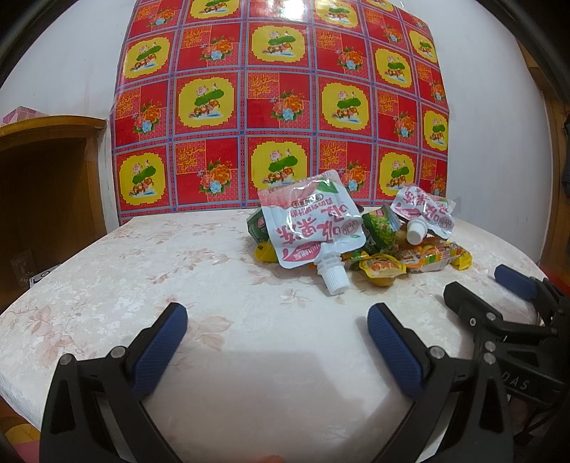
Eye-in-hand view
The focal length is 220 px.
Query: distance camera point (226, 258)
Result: 0.199 meters
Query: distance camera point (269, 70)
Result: 0.344 meters
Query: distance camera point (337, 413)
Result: 0.061 meters
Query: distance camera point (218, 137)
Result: 0.383 meters
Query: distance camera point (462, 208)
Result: 0.527 meters
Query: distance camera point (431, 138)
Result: 0.427 meters
